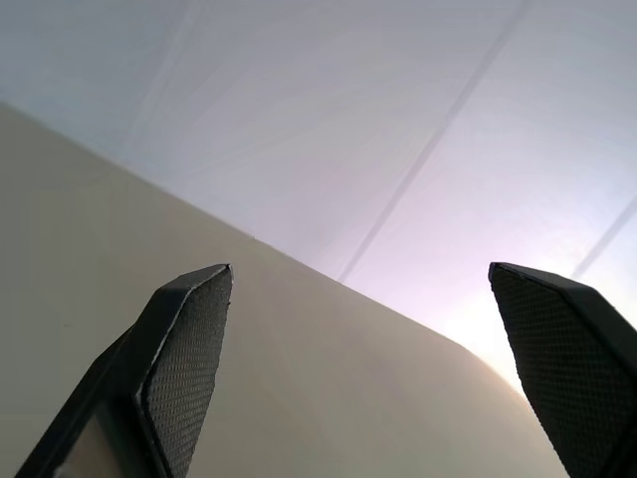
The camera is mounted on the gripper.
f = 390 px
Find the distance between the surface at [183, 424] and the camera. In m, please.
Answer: 0.072 meters
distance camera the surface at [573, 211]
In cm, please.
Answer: 80.3 centimeters
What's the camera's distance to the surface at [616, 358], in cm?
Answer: 6.1 centimeters
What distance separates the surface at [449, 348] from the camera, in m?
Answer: 0.937 meters
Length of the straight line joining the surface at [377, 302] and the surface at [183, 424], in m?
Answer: 0.858 meters
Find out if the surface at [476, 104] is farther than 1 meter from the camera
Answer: no
